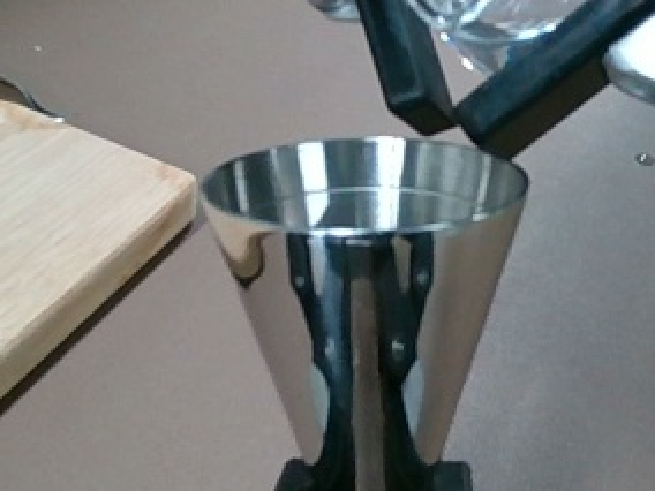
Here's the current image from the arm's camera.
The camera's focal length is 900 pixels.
Query: the camera and pixel (227, 68) less than 60 cm apart?
Result: yes
Query: Which one is farther, camera-wise: pixel (21, 469) or the jigger at (358, 305)?
Result: It's pixel (21, 469).
Query: So how far away from us is pixel (614, 183) in this picture?
Result: It's about 37.8 cm away.
Query: distance from camera to pixel (384, 457)?
Result: Maybe 13.2 cm.
Query: Compute the norm of the vector from pixel (485, 104) to pixel (384, 457).
Result: Best guess: 6.6 cm.
Query: Distance to pixel (111, 374) exceeds distance to pixel (600, 79) by how much?
Result: Pixel (111, 374) is farther by 11.7 cm.
Query: Can you tell if pixel (485, 104) is more than 10 cm away from the camera?
Result: yes
